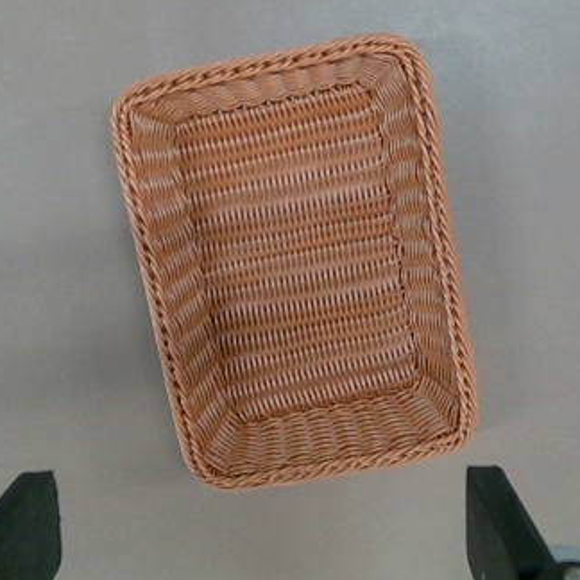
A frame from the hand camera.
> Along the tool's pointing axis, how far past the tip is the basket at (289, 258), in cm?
43.7
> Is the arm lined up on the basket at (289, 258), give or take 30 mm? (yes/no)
Yes.
